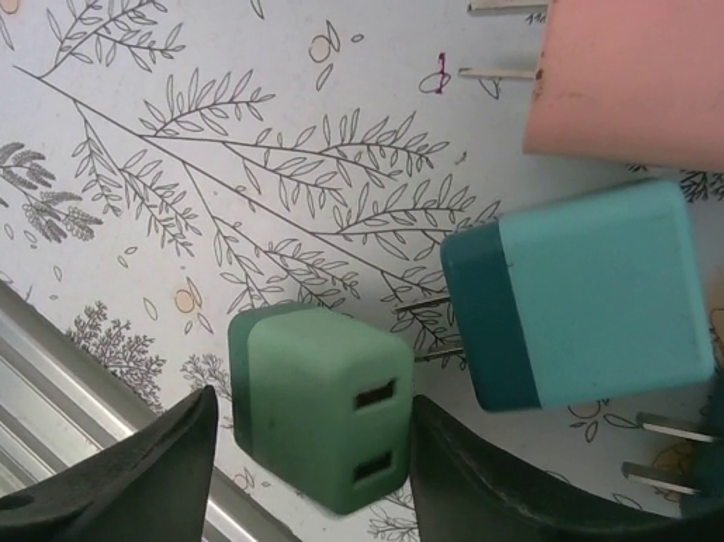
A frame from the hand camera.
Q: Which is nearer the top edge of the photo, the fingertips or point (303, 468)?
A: the fingertips
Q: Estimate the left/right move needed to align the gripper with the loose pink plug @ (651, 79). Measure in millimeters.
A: right 58
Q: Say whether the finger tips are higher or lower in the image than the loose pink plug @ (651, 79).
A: lower
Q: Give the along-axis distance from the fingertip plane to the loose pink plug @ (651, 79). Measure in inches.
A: 0.4
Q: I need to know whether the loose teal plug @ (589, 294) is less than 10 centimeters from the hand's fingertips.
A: yes
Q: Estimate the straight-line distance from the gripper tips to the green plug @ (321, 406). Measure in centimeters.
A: 3.1
